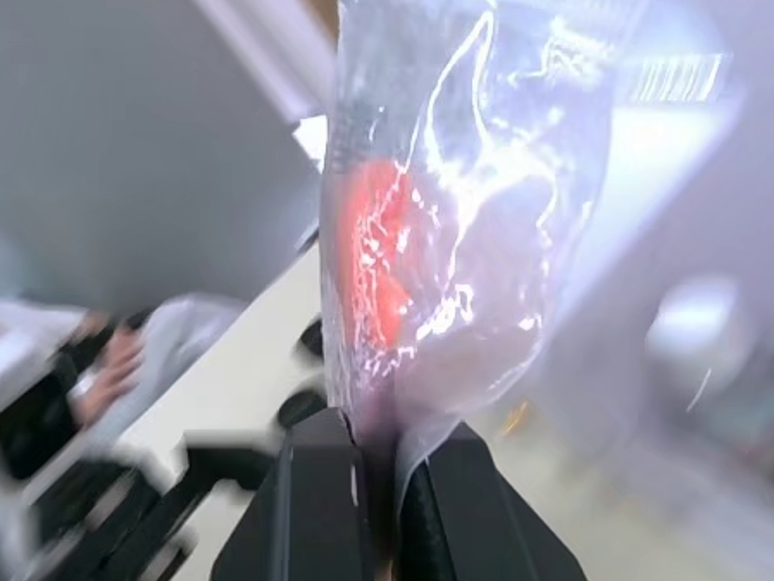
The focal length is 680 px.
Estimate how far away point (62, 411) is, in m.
0.31
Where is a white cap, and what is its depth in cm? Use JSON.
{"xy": [704, 333], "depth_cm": 20.3}
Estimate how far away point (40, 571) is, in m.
0.28
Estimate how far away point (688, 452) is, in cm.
23.9
